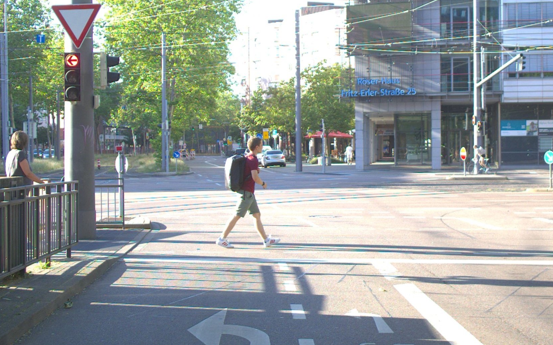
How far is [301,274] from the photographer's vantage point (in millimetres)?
13998

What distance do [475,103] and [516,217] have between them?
54569 mm

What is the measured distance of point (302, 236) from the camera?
20.1 meters

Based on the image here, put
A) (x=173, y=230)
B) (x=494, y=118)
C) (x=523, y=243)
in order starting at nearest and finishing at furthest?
(x=523, y=243) < (x=173, y=230) < (x=494, y=118)

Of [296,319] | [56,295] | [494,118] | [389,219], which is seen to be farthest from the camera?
[494,118]

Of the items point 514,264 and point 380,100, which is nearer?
point 514,264

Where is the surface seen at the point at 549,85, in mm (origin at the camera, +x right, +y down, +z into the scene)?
(17116, -5469, 71863)

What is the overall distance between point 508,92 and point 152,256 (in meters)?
60.2

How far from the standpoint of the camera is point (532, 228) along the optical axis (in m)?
22.6

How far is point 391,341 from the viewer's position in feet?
30.0

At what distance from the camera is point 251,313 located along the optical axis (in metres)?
10.6

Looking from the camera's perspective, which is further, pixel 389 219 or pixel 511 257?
pixel 389 219

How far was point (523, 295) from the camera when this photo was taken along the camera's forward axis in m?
12.2

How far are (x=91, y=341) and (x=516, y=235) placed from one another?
1306 cm

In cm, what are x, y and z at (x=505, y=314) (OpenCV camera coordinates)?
(215, 133, 1073)

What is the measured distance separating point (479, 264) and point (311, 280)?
10.2ft

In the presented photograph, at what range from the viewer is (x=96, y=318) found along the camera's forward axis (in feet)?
33.2

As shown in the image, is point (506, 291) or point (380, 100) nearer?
point (506, 291)

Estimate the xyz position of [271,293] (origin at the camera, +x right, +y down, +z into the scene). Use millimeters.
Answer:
(-48, 1270, 12101)

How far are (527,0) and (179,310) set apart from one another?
212 feet

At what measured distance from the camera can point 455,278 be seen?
13663 millimetres

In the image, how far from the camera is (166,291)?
40.2ft

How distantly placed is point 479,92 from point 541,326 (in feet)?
211
